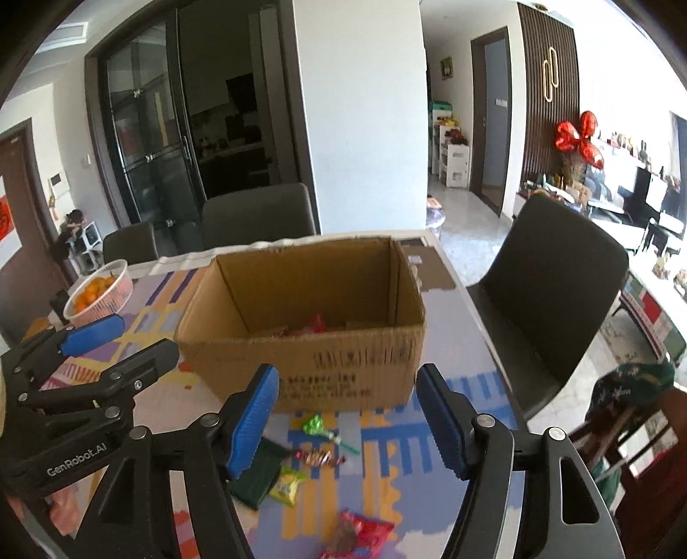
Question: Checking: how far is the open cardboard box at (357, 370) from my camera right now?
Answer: 231 mm

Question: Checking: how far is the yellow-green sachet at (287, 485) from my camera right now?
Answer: 219 mm

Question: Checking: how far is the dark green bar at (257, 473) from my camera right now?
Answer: 232 mm

